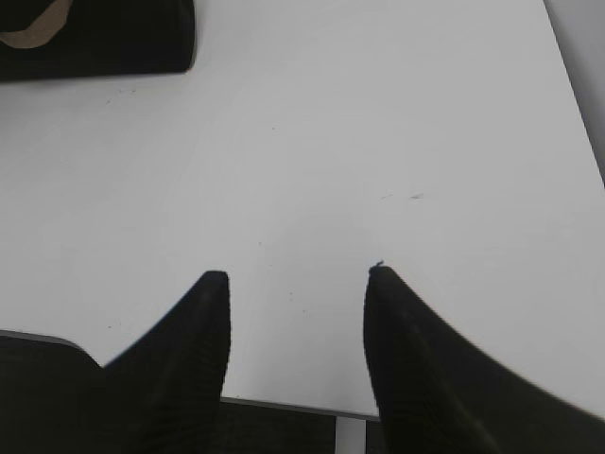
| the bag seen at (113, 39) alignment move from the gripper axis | left: 0.16 meters / up: 0.04 meters |
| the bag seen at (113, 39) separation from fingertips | 0.39 meters |
